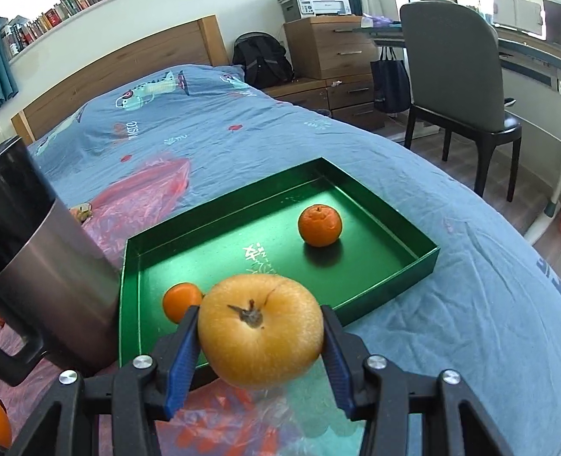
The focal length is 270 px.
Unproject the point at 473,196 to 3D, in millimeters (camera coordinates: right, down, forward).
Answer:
(270, -47, 296)

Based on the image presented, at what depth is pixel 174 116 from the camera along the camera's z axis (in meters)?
0.998

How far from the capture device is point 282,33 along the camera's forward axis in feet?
4.970

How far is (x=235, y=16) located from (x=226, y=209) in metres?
1.722

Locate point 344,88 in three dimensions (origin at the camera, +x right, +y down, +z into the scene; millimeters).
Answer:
(428, -897, 1510)

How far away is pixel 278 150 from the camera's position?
49.2 centimetres

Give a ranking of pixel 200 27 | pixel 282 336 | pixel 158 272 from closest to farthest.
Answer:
pixel 282 336 → pixel 158 272 → pixel 200 27

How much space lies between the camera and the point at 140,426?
0.149 feet

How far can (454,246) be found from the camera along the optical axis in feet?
0.752

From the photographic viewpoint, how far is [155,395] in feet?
0.199

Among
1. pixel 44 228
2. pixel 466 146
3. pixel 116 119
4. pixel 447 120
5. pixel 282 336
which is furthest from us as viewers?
pixel 466 146

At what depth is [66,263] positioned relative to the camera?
175 mm

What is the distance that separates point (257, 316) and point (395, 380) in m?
0.055

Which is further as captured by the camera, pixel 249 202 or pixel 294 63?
pixel 294 63

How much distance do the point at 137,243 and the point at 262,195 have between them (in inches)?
7.36

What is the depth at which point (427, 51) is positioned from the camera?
692 millimetres

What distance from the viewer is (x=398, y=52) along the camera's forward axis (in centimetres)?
129.3

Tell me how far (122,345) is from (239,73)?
5.174 feet

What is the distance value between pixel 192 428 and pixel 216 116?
89.6 centimetres

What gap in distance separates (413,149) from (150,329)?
168.8 centimetres

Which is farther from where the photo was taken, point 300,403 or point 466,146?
point 466,146

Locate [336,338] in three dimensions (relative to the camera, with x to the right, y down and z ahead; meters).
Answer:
(0.022, 0.041, 0.092)

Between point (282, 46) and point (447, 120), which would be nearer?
point (447, 120)
